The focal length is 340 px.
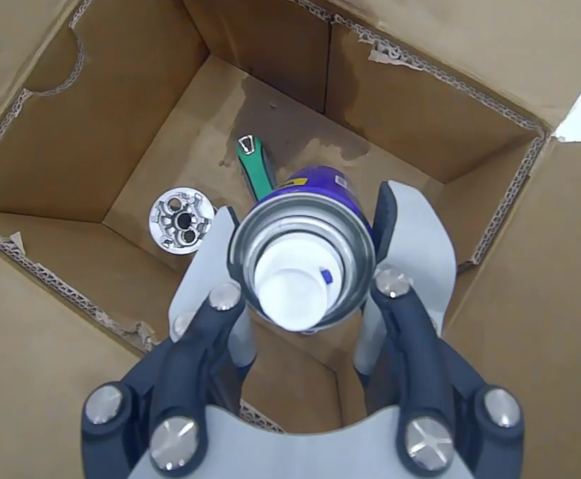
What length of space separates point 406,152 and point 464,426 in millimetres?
280

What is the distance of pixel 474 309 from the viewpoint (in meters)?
0.181

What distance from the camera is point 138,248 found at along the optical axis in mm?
357

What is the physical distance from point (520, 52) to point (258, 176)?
23.2 centimetres

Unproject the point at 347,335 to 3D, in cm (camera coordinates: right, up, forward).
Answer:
(5.4, -9.4, 34.6)

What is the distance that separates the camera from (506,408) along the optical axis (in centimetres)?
6.7

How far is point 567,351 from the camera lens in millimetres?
132

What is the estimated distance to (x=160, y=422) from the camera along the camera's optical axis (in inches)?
2.70

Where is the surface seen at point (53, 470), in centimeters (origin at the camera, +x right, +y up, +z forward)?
(-11.8, -11.5, 18.6)

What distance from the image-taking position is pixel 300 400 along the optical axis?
0.254 meters

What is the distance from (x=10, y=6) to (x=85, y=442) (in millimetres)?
249

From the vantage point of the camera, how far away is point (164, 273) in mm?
333

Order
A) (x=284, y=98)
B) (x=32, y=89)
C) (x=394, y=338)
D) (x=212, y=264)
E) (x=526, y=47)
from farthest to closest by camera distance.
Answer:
(x=284, y=98) → (x=32, y=89) → (x=526, y=47) → (x=212, y=264) → (x=394, y=338)

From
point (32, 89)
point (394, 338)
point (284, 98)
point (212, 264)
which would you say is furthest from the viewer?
point (284, 98)

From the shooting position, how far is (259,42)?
0.266 metres

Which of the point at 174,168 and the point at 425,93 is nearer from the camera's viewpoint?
the point at 425,93

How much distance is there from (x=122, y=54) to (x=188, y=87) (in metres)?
0.103

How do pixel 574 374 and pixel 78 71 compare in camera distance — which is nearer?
pixel 574 374

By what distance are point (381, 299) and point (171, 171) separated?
0.323m

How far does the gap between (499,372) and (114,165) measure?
34.7 centimetres

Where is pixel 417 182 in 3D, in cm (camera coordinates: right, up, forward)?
(12.8, 5.6, 33.6)

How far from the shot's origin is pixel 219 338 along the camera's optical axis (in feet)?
0.285

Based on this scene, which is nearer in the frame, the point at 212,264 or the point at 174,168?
the point at 212,264
